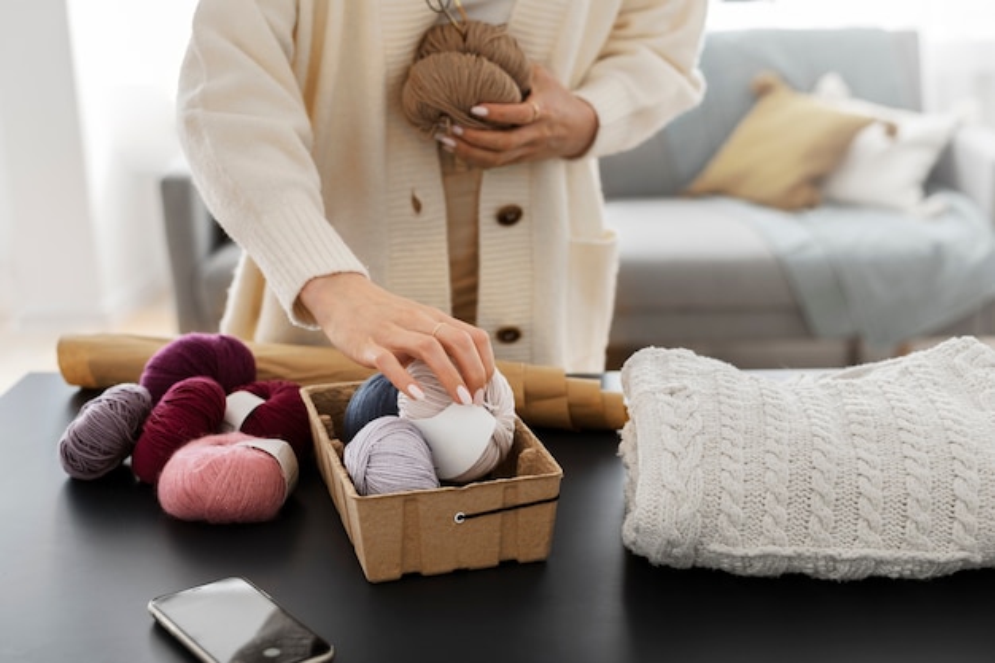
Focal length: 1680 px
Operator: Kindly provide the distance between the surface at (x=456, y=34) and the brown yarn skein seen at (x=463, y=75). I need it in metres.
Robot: 0.05
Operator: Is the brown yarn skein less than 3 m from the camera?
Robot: Yes.
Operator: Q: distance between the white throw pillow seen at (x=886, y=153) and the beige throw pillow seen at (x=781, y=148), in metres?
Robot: 0.20
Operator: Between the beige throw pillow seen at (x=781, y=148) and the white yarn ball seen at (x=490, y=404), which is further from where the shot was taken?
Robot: beige throw pillow
